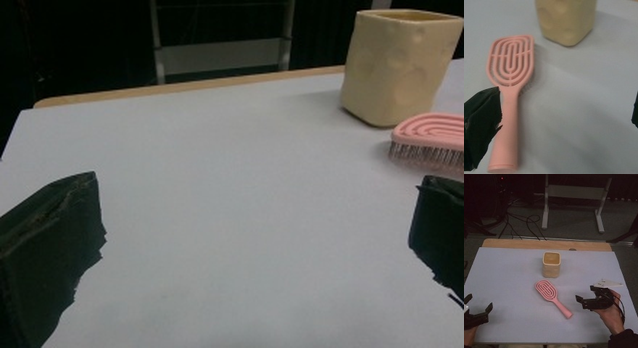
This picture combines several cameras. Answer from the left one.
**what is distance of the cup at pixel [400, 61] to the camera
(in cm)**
31.0 centimetres

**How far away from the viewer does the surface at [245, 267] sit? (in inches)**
7.6 inches

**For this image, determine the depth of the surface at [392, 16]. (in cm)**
36.4 centimetres

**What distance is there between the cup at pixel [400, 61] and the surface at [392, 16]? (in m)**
0.091 metres

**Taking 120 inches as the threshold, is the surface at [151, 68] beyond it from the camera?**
No

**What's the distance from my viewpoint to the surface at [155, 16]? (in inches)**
60.3 inches

